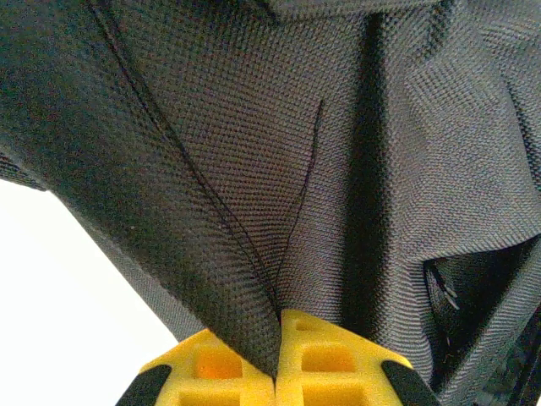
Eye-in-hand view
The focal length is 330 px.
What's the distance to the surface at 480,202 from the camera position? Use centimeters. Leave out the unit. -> 10.8
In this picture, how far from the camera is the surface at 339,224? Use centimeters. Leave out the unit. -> 10.3
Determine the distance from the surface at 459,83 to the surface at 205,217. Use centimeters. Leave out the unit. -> 7.9
